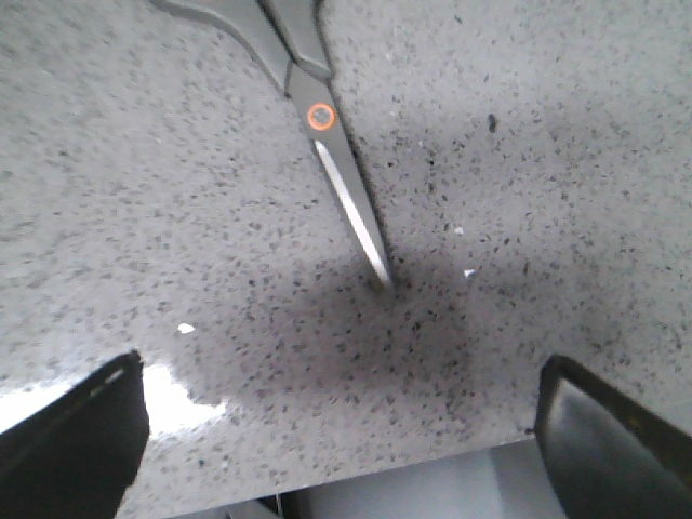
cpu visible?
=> no
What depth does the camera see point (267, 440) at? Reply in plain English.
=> In camera coordinates, point (267, 440) has a depth of 20.4 centimetres.
